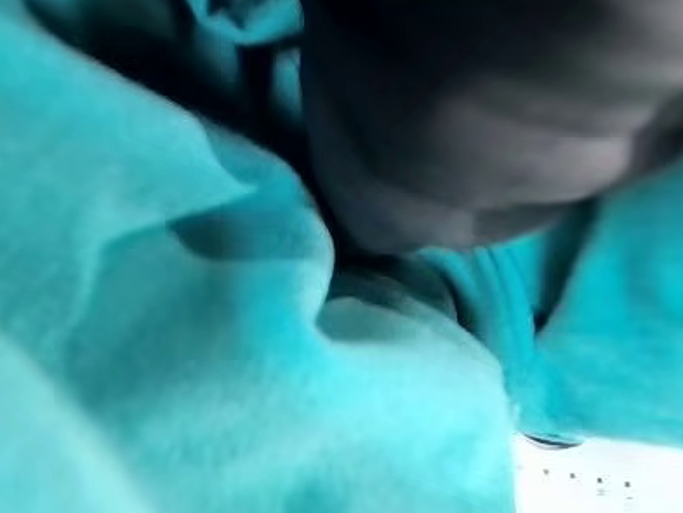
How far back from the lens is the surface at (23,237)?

6.0 cm.

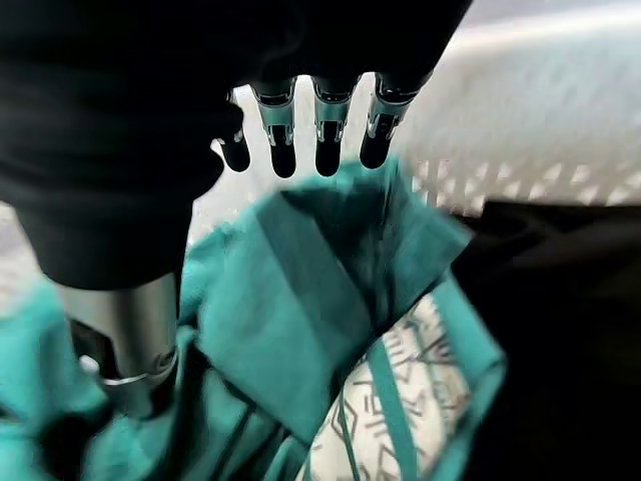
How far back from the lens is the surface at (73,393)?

12.3 cm.

